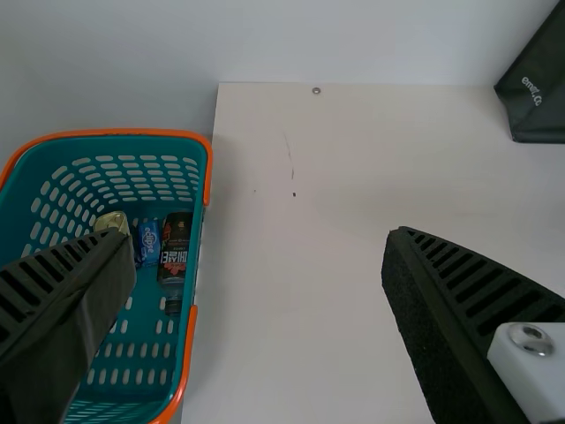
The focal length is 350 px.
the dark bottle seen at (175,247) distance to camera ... 54 cm
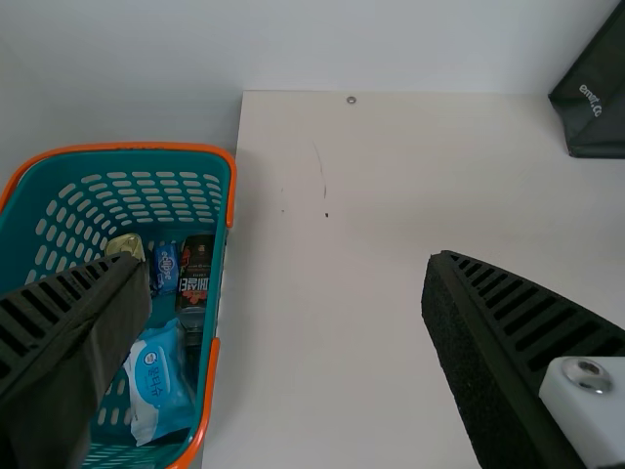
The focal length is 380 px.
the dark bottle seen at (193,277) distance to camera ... 54 cm
